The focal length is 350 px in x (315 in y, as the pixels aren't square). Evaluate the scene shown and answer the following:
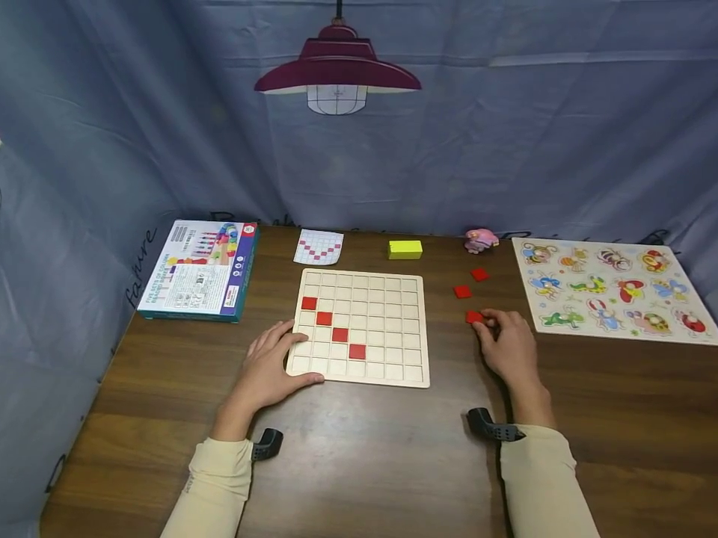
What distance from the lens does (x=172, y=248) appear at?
63.6 cm

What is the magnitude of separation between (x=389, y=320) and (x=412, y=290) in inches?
3.20

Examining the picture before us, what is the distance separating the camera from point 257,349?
0.537 metres

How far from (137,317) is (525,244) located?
0.754m

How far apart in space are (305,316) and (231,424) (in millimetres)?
222

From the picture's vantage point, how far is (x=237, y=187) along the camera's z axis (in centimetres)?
63.8

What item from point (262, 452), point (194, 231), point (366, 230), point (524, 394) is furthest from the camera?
point (366, 230)

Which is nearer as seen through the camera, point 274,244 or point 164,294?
point 164,294

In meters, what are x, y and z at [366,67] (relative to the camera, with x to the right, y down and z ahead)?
(0.009, -0.270, 0.427)

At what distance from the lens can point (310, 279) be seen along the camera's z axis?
0.656m

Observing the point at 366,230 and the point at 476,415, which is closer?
the point at 476,415

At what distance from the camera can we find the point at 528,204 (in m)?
0.661

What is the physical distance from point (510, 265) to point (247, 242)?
509 mm

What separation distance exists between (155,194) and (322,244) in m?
0.333

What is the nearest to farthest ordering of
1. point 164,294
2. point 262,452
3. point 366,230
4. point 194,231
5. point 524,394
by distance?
point 262,452 → point 524,394 → point 164,294 → point 194,231 → point 366,230

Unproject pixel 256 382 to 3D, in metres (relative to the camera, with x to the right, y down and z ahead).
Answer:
(-0.145, 0.178, 0.484)

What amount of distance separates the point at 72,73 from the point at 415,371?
0.646 meters

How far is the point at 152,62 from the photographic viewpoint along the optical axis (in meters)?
0.405

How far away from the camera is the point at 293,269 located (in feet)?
2.194

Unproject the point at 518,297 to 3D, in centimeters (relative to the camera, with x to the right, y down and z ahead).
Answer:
(28.4, 5.7, 66.5)

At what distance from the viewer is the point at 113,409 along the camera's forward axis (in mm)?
495

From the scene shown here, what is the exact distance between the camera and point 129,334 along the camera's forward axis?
1.852ft

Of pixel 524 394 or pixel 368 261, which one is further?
pixel 368 261
